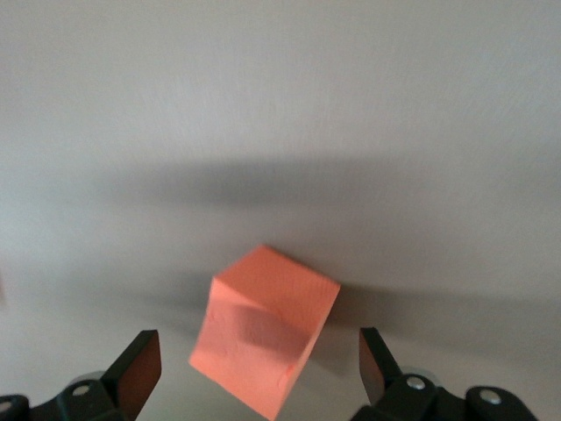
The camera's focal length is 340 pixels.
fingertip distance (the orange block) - 1cm
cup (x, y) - not in frame
